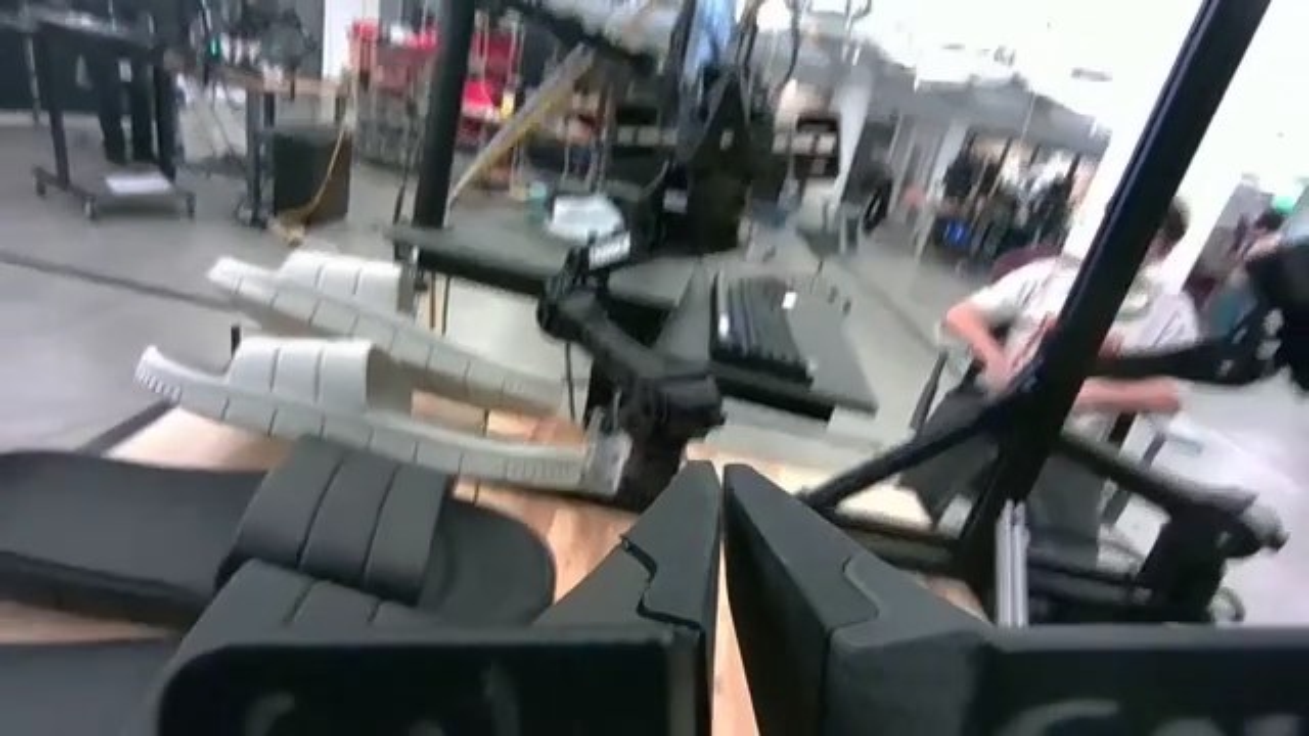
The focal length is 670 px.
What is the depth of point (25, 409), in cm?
201.4
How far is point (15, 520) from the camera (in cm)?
28.5
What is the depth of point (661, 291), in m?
1.000
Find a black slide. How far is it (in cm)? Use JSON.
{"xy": [129, 534], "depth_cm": 29.0}
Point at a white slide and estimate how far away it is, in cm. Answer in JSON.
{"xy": [334, 295], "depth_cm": 42.0}
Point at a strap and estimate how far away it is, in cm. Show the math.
Pixel: (342, 514)
Endpoints: (250, 506), (429, 555)
Size in pixels = √((429 − 250)² + (555 − 506)²) = 186 px
True size ≈ 7.7 cm
Depth = focal length × true size ÷ size in pixels = 670 × 7.7 ÷ 186 = 27.7 cm
